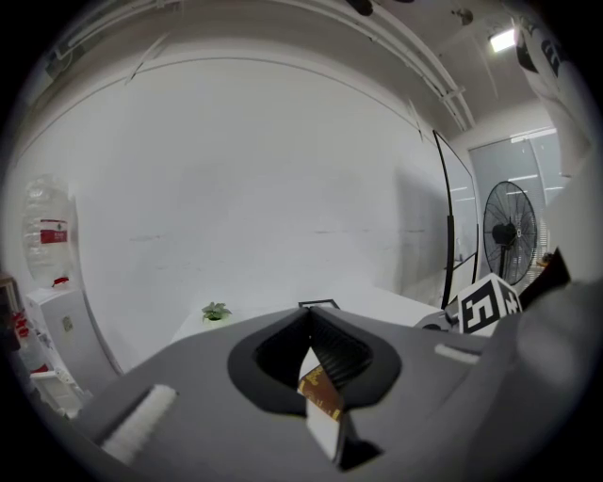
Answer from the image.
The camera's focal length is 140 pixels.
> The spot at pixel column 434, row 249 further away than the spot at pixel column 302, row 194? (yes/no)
Yes.
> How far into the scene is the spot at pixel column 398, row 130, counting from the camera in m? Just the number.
0.846
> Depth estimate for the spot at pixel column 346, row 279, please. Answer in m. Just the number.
0.681
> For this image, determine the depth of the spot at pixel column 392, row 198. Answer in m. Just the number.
0.790
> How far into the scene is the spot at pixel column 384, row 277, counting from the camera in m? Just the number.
0.781
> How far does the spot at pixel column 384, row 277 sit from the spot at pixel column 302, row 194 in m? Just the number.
0.684
